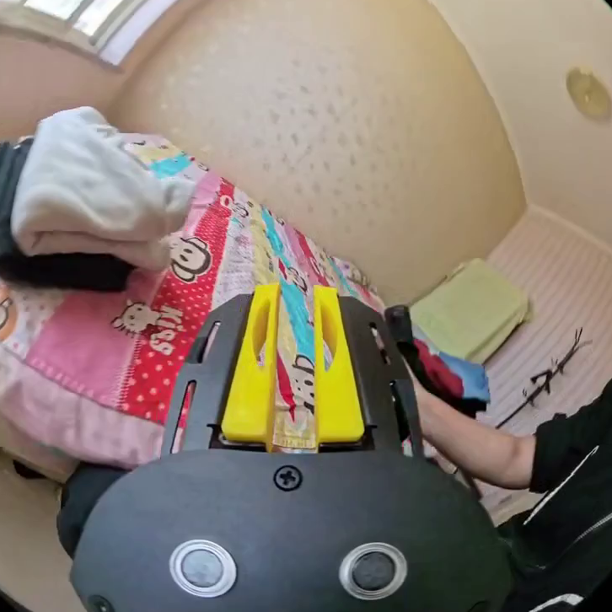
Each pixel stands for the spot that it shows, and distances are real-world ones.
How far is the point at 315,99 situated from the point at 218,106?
0.682m

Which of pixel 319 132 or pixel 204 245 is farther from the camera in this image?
pixel 319 132

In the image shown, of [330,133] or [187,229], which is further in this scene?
[330,133]

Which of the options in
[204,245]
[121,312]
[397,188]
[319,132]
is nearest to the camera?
[121,312]

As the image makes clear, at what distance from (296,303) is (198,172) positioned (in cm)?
107.8

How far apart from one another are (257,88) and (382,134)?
1015 millimetres

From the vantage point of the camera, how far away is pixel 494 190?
79.43 inches

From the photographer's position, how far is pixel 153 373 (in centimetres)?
27.0

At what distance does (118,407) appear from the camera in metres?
0.206

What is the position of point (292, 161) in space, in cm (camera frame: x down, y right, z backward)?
(-105.5, -9.0, -155.0)

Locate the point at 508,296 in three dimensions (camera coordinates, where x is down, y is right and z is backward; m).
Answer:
(-0.075, 2.173, -2.015)

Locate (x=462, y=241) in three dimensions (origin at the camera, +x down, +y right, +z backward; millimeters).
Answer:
(-720, 1812, -2353)

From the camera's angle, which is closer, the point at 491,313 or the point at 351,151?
the point at 351,151

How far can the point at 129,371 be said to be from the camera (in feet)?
0.805

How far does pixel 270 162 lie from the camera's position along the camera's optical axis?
151.6cm

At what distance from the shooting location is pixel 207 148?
135.1 cm

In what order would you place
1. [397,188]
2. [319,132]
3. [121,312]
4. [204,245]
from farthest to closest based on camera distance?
[397,188] → [319,132] → [204,245] → [121,312]

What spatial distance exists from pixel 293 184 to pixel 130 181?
1.609 metres

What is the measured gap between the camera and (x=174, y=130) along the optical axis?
1.205 metres

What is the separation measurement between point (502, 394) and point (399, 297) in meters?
1.642

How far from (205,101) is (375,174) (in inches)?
55.62

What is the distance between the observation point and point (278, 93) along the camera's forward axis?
1.228 metres

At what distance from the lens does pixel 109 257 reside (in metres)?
0.270
